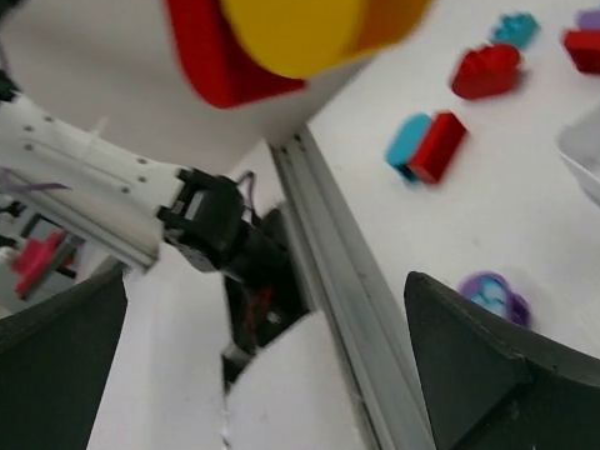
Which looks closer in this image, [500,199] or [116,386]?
[500,199]

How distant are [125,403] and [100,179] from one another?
1.143ft

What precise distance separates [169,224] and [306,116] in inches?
15.27

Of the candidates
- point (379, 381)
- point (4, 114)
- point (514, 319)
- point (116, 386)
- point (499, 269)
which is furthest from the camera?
point (116, 386)

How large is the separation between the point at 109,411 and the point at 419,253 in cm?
50.3

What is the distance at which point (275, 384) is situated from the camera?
18.19 inches

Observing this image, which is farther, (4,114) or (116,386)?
(116,386)

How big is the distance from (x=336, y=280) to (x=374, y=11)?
41.5 cm

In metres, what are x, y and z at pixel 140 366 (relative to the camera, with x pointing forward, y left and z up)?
(0.683, 0.225, -0.200)

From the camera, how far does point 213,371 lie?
1.822 feet

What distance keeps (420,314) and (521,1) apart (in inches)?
20.47

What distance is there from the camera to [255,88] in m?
0.132

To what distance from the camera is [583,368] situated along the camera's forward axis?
0.261ft

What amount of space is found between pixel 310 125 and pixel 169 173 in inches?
11.76

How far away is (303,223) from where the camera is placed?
61.0cm

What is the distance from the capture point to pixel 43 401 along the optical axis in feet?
0.321

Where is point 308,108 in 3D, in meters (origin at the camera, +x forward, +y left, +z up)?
(0.781, -0.012, 0.186)

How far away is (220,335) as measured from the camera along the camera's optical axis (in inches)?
23.08

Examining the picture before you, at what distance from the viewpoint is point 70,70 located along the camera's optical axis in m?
0.689

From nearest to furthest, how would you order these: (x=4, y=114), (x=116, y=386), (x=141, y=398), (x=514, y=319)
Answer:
1. (x=514, y=319)
2. (x=4, y=114)
3. (x=141, y=398)
4. (x=116, y=386)

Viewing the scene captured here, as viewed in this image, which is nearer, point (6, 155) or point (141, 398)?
point (6, 155)

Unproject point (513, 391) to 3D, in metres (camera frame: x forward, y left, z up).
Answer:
(0.082, -0.035, -0.027)

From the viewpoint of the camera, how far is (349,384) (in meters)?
0.409
